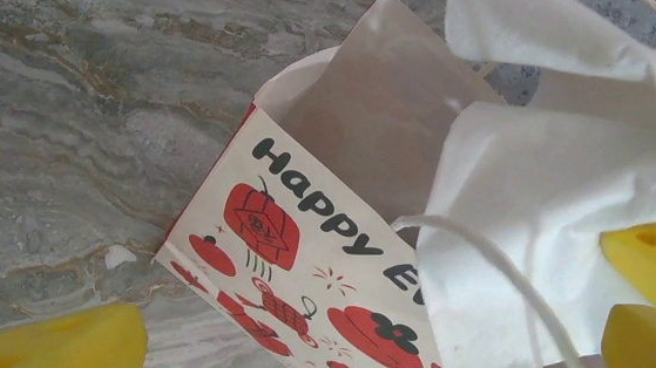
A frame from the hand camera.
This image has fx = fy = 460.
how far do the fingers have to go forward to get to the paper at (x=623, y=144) Around 0.055 m.
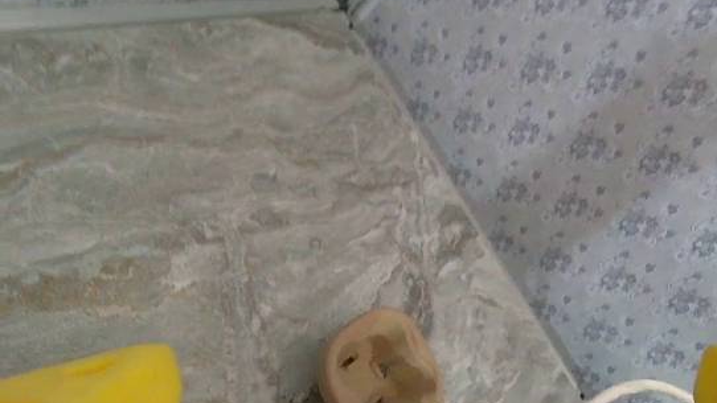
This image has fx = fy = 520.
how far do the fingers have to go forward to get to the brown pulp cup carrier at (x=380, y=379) Around 0.280 m.
